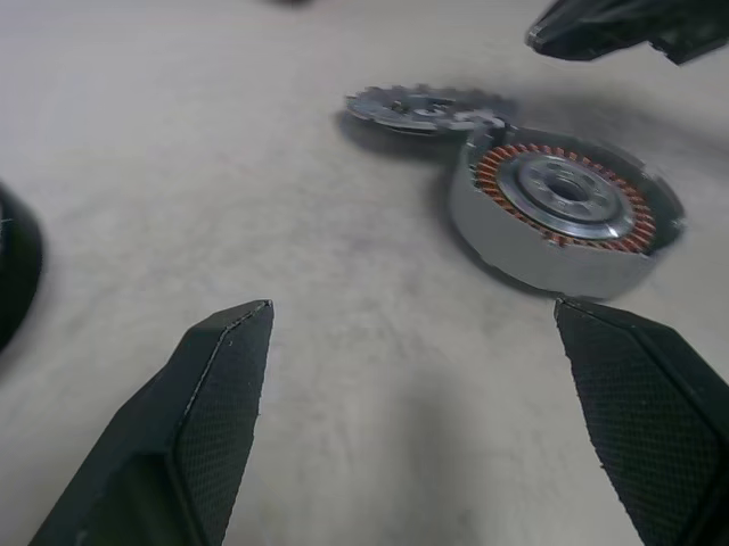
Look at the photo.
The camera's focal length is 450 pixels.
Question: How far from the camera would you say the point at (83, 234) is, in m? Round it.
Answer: 0.15 m

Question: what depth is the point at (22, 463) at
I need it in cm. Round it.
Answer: 10 cm

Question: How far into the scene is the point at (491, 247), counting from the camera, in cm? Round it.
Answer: 16 cm

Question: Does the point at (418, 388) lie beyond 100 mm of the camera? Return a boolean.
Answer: True

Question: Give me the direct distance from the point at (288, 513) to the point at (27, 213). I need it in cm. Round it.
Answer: 13 cm

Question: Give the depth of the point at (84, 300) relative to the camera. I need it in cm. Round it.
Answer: 13 cm

